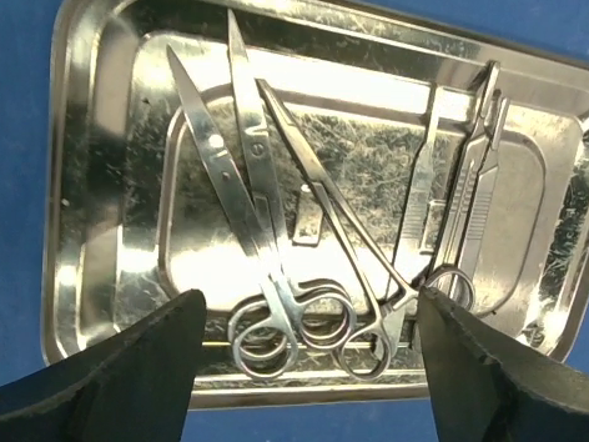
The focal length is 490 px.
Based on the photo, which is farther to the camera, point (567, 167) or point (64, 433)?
point (567, 167)

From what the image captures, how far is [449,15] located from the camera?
18.8 cm

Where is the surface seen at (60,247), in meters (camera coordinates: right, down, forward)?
(-0.082, 0.009, 0.179)

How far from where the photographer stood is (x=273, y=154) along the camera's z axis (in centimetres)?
18.9

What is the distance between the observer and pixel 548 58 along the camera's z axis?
20.1 centimetres

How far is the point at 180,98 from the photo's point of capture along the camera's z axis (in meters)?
0.176

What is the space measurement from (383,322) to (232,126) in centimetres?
11.1

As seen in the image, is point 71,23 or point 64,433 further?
point 71,23

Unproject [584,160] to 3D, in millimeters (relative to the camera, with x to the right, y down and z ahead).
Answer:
(141, -29, 223)

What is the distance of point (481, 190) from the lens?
213 millimetres

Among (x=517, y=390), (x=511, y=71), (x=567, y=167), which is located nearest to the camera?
(x=517, y=390)

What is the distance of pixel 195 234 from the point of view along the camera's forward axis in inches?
7.52

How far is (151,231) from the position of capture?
187 millimetres

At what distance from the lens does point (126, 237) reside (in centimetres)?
18.6

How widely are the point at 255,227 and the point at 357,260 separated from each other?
4.7 centimetres

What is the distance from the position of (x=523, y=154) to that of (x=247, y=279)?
13.6 centimetres

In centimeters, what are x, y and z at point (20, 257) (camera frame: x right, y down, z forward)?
(-9.6, 1.3, 17.9)

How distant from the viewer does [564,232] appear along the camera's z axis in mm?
233

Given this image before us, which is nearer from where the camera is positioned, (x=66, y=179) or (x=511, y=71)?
(x=66, y=179)

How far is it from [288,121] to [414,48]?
5.8 cm

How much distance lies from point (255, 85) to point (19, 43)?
75 mm

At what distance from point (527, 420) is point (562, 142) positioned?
190mm

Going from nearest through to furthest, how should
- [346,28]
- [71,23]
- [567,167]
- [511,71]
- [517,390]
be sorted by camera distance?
[517,390] → [71,23] → [346,28] → [511,71] → [567,167]
